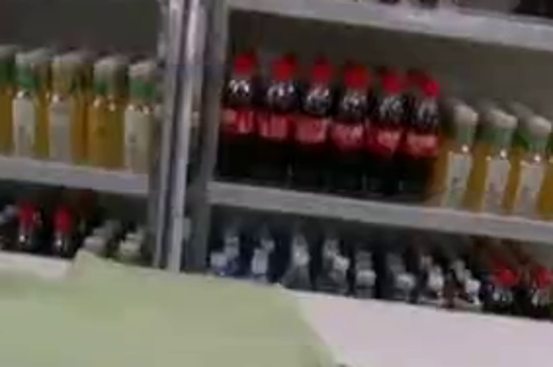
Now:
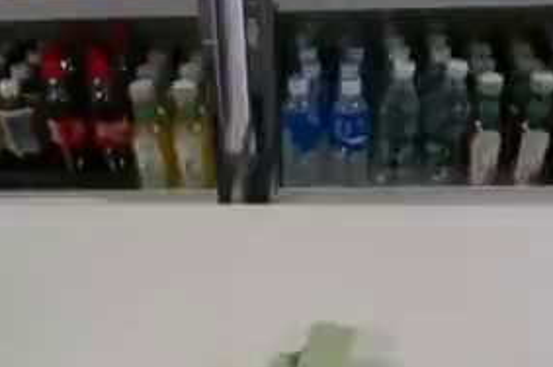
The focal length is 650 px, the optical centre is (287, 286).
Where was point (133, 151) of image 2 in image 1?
hidden
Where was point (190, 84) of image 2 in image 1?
[134, 247]
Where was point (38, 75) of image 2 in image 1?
[12, 220]
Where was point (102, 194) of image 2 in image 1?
hidden
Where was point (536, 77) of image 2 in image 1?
[400, 277]
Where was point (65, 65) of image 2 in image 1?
[35, 217]
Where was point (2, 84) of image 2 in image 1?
out of view
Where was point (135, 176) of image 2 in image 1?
hidden
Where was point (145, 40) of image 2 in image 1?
[103, 211]
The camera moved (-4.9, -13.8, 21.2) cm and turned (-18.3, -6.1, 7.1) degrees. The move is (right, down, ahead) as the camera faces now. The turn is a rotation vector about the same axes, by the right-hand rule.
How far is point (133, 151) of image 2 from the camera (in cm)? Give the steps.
Match in image 1: hidden, so can't triangulate
Depth ~ 108.6 cm
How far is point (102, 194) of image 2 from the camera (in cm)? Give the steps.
Match in image 1: hidden, so can't triangulate
Depth ~ 110.7 cm
